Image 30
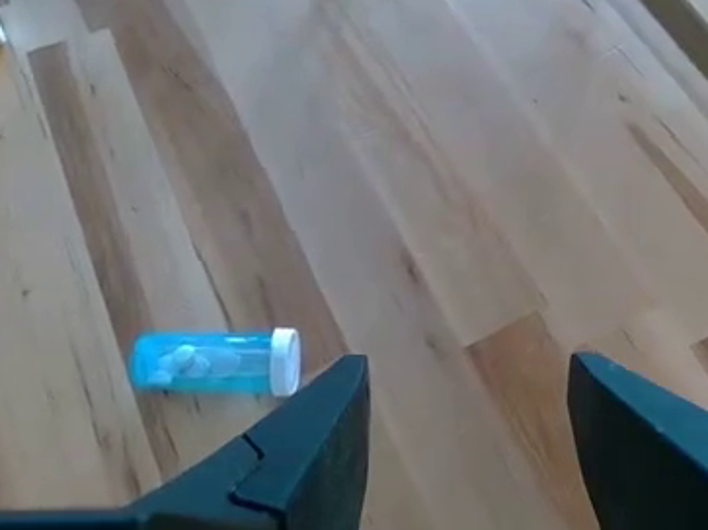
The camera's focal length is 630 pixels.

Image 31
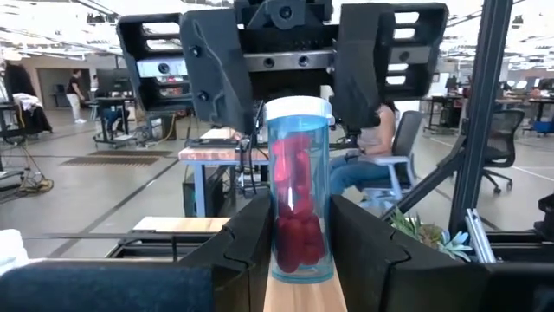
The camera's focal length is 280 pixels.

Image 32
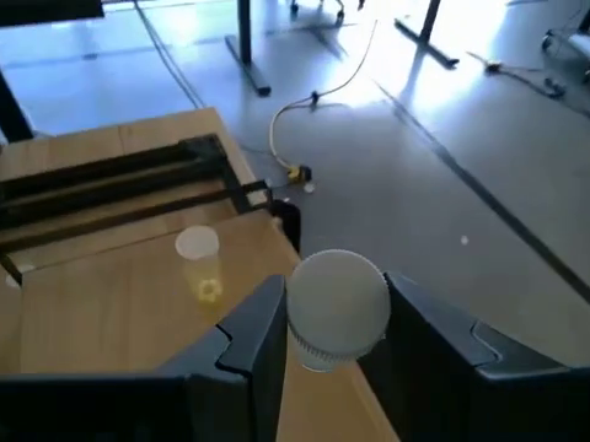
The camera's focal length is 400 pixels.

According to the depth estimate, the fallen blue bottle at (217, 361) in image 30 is 25.6 centimeters from the camera.
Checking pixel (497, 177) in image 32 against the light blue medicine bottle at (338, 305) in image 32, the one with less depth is the light blue medicine bottle at (338, 305) in image 32.
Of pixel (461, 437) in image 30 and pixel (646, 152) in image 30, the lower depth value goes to pixel (461, 437) in image 30.
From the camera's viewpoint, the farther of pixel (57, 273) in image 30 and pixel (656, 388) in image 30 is pixel (57, 273) in image 30.
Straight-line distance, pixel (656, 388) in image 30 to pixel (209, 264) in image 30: 23.5 centimeters.
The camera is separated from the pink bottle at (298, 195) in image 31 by 9.4 centimeters.
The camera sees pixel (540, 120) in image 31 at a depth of 482.7 centimeters.
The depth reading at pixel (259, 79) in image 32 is 242.5 centimeters.
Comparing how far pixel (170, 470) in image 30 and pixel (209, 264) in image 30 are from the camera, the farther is pixel (209, 264) in image 30.
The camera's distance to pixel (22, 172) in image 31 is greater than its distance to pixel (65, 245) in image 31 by 112.9 centimeters.
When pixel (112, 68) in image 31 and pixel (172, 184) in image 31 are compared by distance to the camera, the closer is pixel (172, 184) in image 31.
